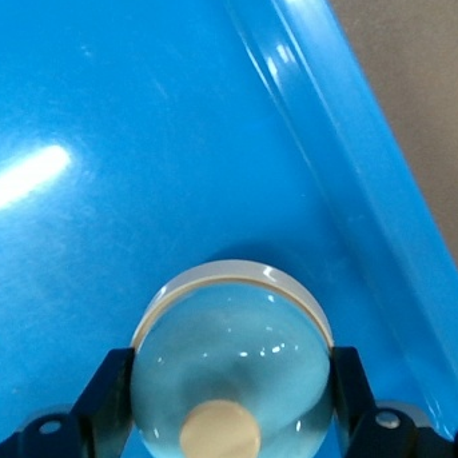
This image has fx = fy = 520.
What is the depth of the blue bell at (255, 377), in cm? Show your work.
Actual size ≈ 5.3 cm
Edge pixels: (131, 377), (330, 377)
Apparent size = 330 - 131 = 199 px
Distance = focal length × actual size / apparent size = 520 × 5.3 / 199 = 13.8 cm
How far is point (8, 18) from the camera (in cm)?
16.5
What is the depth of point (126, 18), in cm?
16.3
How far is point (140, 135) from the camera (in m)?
0.17
